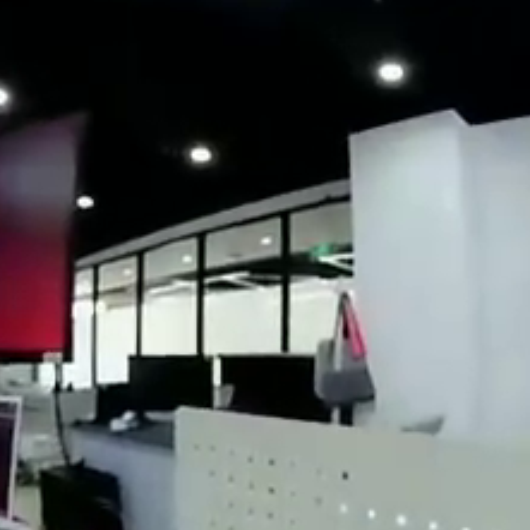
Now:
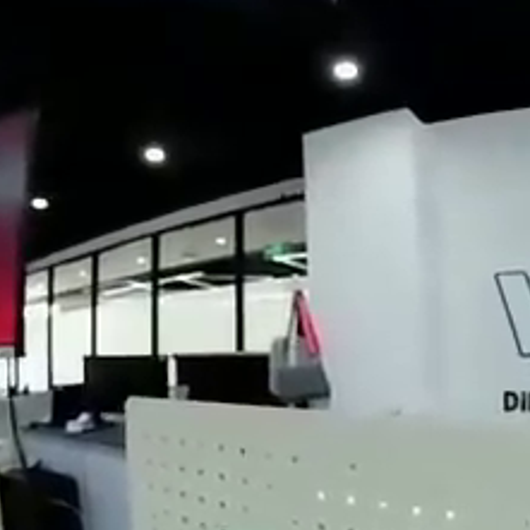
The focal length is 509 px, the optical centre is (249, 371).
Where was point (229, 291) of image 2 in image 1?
[275, 291]
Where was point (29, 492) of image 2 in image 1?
[71, 489]
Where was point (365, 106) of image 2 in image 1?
[411, 108]
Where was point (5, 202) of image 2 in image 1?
[53, 201]
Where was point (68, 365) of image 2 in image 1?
[113, 363]
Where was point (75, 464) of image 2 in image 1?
[117, 462]
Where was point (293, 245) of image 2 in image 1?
[339, 246]
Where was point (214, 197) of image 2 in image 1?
[260, 198]
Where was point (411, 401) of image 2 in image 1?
[455, 406]
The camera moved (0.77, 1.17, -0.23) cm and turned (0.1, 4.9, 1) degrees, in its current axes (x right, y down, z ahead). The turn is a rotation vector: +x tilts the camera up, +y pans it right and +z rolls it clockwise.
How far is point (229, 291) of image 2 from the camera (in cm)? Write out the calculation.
Match in image 1: (275, 291)
Lens distortion: small
Without the rotation = (275, 291) rotated by (-0.1, -4.9, -1) degrees = (230, 292)
Disparity in x = 230 - 229 = 1 px, too small to triangulate
Estimated depth ~ 423.6 cm
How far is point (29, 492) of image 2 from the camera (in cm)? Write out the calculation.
Match in image 1: (71, 489)
Lens distortion: too large to triangulate
Estimated depth ~ 236.3 cm
